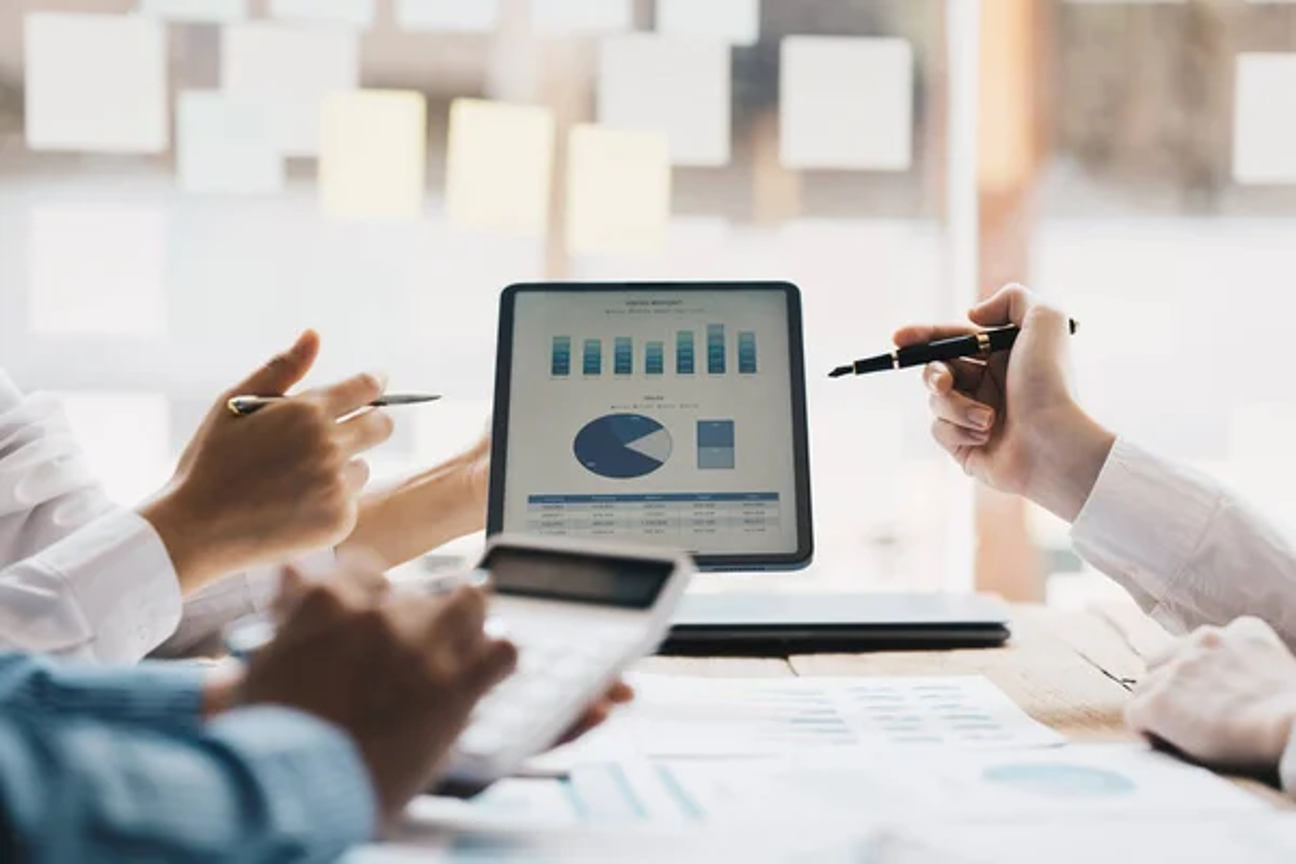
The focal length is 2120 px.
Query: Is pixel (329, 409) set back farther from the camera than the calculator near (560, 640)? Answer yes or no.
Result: Yes.
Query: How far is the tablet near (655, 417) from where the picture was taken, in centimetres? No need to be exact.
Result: Roughly 121 cm.
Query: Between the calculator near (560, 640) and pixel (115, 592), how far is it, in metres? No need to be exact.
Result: Roughly 0.28 m.
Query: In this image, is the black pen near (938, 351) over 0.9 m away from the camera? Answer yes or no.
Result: Yes.
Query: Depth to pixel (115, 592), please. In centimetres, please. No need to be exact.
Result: Roughly 110 cm.
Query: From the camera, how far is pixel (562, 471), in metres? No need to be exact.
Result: Roughly 1.21 m.
